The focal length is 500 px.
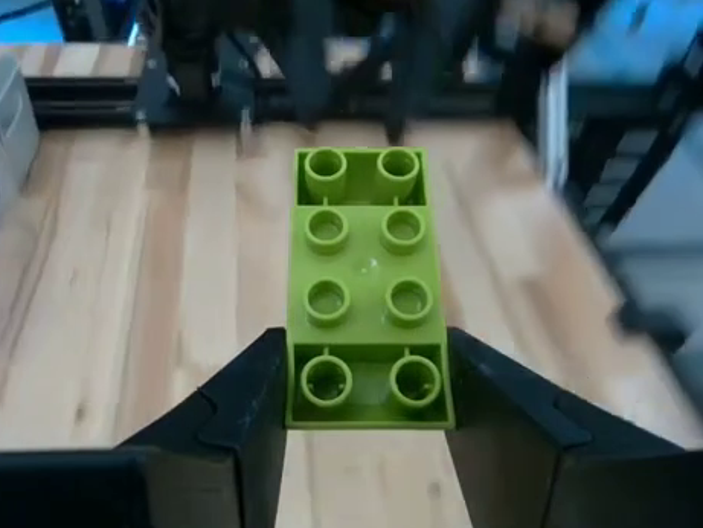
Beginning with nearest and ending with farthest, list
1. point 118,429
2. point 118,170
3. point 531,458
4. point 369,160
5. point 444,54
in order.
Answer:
point 531,458 → point 369,160 → point 444,54 → point 118,429 → point 118,170

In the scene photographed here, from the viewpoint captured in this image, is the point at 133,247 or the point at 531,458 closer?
the point at 531,458

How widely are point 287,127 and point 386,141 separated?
0.359ft

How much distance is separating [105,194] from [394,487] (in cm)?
35.4

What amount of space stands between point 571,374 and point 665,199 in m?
1.706

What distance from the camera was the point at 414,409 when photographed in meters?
0.092

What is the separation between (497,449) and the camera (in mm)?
75

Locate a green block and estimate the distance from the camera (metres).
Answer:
(368, 293), 0.102 metres

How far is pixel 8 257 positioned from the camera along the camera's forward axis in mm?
382

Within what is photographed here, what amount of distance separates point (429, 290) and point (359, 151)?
37mm

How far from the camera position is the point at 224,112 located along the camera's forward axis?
0.511m

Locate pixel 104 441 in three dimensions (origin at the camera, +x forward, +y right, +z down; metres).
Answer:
(0.302, -0.157, 0.113)

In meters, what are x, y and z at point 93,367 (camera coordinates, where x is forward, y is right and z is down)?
(0.334, -0.181, 0.072)

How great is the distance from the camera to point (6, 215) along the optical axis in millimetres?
412

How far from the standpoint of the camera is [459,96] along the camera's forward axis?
0.589m

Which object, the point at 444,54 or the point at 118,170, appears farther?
the point at 118,170

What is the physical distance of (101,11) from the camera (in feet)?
5.487

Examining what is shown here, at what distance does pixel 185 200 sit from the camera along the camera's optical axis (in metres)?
0.451
